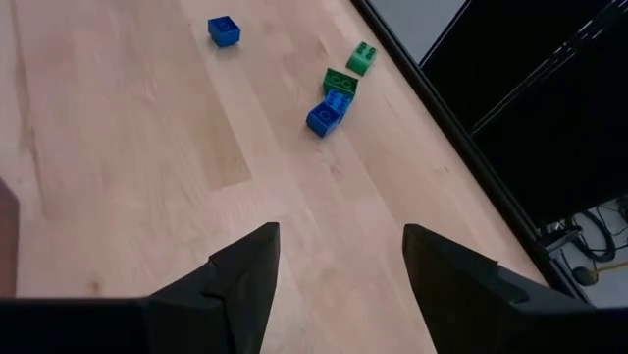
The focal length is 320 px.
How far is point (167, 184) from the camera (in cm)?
32.5
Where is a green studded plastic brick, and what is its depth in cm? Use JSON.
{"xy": [365, 53], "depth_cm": 49.1}
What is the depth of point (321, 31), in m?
0.515
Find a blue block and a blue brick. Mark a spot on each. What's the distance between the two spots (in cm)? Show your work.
Blue block: pixel (223, 29), depth ≈ 42.4 cm
Blue brick: pixel (337, 99), depth ≈ 42.1 cm
Difference in the image plane ≈ 18.0 cm
Depth difference = 42.4 − 42.1 = 0.3 cm
Straight-line distance = √(difference in the image plane² + depth difference²) = √(18.0² + 0.3²) = 18.0 cm
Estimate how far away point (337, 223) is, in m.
0.357
